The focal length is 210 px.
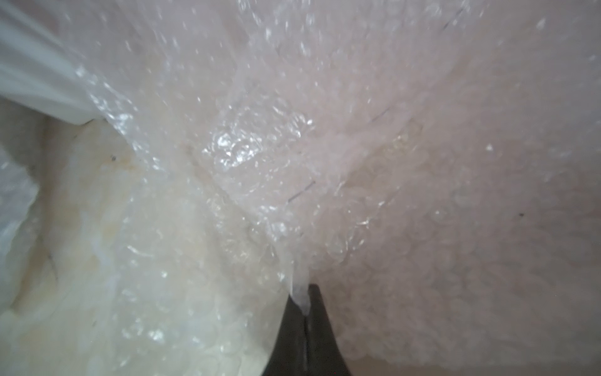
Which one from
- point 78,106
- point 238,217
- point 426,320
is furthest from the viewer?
point 78,106

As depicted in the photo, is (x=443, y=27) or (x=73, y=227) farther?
(x=73, y=227)

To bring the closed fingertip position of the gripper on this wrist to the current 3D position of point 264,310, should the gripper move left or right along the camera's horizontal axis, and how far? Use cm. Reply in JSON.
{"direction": "left", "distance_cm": 2.0}

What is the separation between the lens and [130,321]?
121mm

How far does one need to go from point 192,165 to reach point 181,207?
0.081ft

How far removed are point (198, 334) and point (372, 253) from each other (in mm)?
99

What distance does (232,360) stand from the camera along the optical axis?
10.6 centimetres

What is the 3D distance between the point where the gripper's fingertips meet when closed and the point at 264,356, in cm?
3.5

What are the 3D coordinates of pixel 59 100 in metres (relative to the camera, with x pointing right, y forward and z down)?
(-0.152, 0.131, -0.049)

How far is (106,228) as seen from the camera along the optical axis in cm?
13.7

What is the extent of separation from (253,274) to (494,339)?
110 millimetres

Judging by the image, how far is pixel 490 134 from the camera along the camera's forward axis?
102 mm

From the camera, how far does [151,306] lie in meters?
0.119

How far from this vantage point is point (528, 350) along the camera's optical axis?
0.084 m

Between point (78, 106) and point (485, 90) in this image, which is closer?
point (485, 90)

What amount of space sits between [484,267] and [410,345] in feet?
0.151

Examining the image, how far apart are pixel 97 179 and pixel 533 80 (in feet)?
0.870

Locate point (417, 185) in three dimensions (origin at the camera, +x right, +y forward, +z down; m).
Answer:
(0.056, 0.103, 0.000)

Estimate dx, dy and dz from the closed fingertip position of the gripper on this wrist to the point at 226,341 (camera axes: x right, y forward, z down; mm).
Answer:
(-40, 13, 24)

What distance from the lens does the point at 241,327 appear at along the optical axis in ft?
0.354

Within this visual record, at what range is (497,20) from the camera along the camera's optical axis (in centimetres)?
11.0

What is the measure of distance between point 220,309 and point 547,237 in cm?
15.6

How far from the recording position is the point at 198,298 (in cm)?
11.4

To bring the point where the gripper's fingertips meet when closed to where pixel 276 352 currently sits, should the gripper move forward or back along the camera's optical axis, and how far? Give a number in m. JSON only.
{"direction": "back", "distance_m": 0.033}

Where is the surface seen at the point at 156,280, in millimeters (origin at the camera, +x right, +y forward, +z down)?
(-85, 122, 52)

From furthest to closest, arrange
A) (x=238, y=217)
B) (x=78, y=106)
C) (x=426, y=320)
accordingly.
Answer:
1. (x=78, y=106)
2. (x=238, y=217)
3. (x=426, y=320)

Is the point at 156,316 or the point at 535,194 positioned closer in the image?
the point at 535,194
